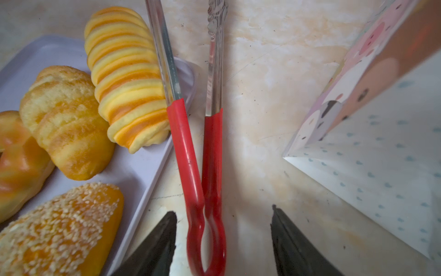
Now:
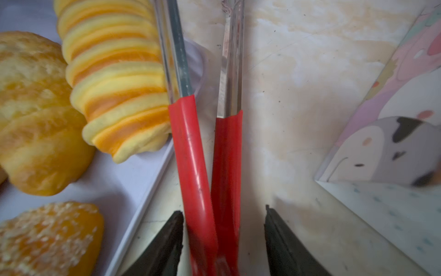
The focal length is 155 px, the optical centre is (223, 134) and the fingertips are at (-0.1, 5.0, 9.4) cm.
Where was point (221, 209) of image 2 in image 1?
[209, 182]
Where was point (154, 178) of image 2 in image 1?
[158, 164]
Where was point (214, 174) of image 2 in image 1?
[204, 159]
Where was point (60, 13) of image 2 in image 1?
[90, 51]
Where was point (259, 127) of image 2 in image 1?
[239, 122]
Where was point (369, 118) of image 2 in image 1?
[319, 105]
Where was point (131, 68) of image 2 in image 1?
[140, 84]
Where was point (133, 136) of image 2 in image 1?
[142, 131]
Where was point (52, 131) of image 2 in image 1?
[86, 133]
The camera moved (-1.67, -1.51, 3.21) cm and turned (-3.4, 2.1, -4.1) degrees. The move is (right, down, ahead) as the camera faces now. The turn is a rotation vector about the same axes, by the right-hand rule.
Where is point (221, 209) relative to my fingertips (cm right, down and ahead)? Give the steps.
Same point in image 1: (209, 182)
Lens distortion: small
With the camera's turn undone = (209, 182) rotated by (3.4, -2.1, 4.1) degrees = (200, 171)
Parallax in y = 171 - 209 = -38 px
Pixels from centre = 171 - 134 = 37 px
Depth = (focal length · move down - pixels from centre · move ahead) / parallax = (155 · (-1.51) - 37 · 3.21) / (-38) = (-234.05 - 118.77) / (-38) = -352.82 / (-38) = 9.3 cm
Right of the camera ≈ -0.1 cm
Down from the camera ≈ 4.2 cm
Offset = (right, down, depth) - fingertips = (-0.1, 4.2, 9.3) - (-0.1, 5.0, 9.4) = (0.0, -0.8, -0.1) cm
Between the fingers? yes
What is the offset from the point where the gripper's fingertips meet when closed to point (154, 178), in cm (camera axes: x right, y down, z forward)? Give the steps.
Same point in image 1: (158, 164)
Lens distortion: small
With the camera's turn undone = (158, 164) rotated by (3.4, -2.1, 4.1) degrees = (150, 150)
Parallax in y = 150 - 178 = -28 px
Pixels from centre = 150 - 134 = 16 px
Depth = (focal length · move down - pixels from centre · move ahead) / parallax = (155 · (-1.51) - 16 · 3.21) / (-28) = (-234.05 - 51.36) / (-28) = -285.41 / (-28) = 10.2 cm
Right of the camera ≈ -4.6 cm
Down from the camera ≈ 2.7 cm
Offset = (right, down, depth) - fingertips = (-4.6, 2.7, 10.2) - (-0.1, 5.0, 9.4) = (-4.5, -2.3, 0.8) cm
Between the fingers? no
